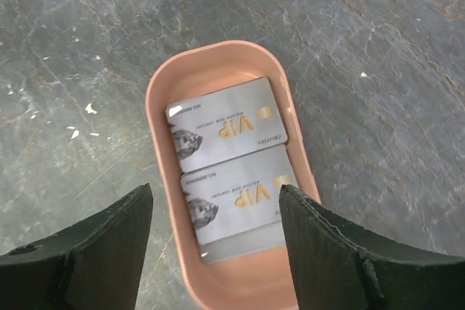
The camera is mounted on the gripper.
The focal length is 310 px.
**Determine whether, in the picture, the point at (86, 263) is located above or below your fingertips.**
Below

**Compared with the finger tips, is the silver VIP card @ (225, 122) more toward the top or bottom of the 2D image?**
Top

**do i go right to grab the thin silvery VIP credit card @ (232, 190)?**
Yes

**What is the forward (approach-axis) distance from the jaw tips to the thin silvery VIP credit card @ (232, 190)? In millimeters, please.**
50 mm

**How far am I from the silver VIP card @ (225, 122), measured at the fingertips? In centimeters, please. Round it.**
10 cm

